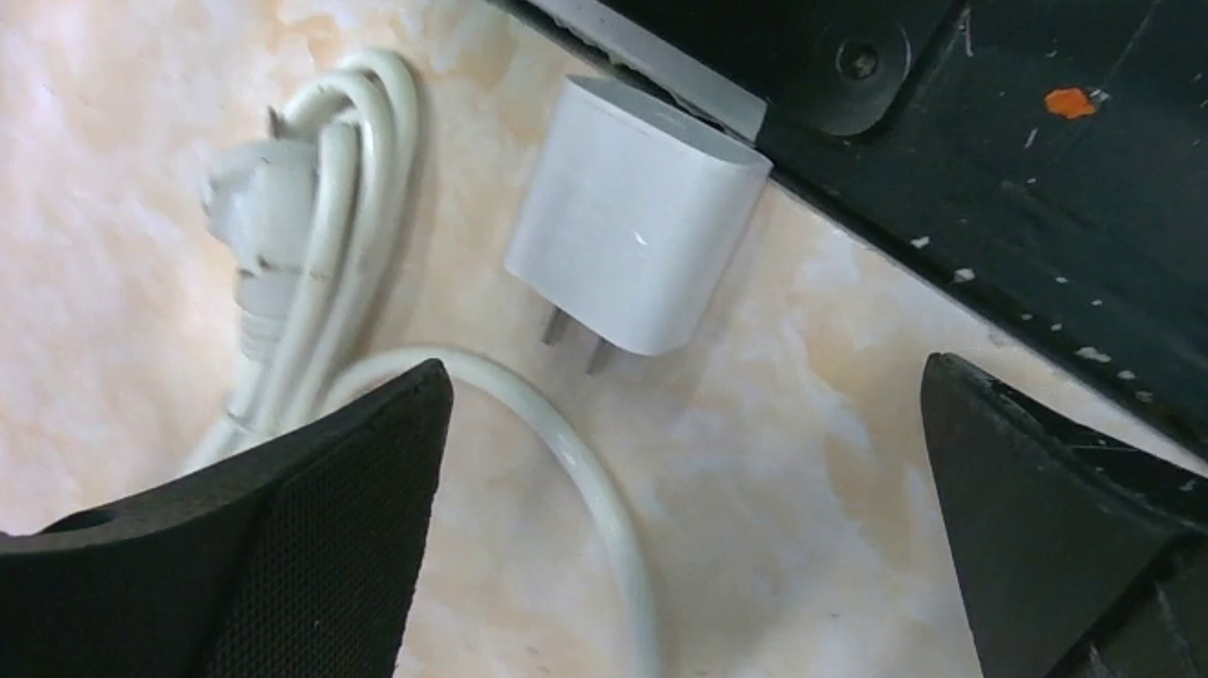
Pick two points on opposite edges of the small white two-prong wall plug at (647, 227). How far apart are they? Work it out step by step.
True size ≈ 4.2 cm
Edge pixels: (534, 175), (728, 265)
Apparent size = √((728 − 534)² + (265 − 175)²) = 214 px
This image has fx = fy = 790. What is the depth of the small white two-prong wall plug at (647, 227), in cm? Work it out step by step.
Distance = focal length × true size ÷ apparent size = 790 × 4.2 ÷ 214 = 15.5 cm
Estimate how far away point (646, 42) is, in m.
0.172
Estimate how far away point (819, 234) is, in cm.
16.0
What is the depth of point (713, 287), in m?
0.162
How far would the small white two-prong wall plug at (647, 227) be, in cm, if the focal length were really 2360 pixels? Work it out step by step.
Distance = focal length × true size ÷ apparent size = 2360 × 4.2 ÷ 214 = 46.3 cm
